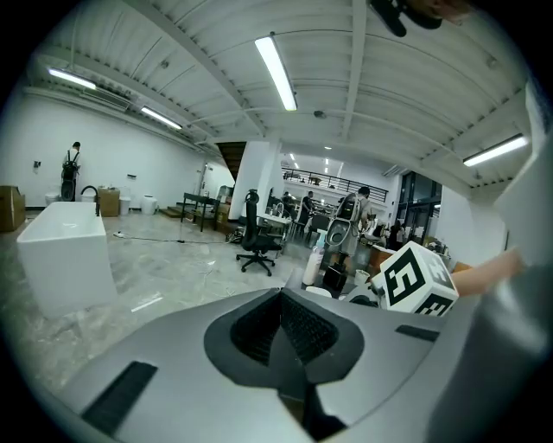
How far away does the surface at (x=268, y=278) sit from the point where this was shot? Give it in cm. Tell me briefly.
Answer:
From where the picture was taken, the surface at (x=268, y=278) is about 179.7 cm away.
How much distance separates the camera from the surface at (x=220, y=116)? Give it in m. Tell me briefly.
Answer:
The camera sees the surface at (x=220, y=116) at a depth of 2.530 m.
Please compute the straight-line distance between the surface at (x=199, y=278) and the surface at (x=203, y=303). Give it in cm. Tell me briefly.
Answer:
The Euclidean distance from the surface at (x=199, y=278) to the surface at (x=203, y=303) measures 41.6 cm.
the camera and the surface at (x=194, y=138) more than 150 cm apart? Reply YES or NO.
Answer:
YES
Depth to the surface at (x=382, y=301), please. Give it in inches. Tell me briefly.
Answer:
The surface at (x=382, y=301) has a depth from the camera of 5.5 in.
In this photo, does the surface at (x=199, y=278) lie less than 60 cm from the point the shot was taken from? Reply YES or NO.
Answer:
NO
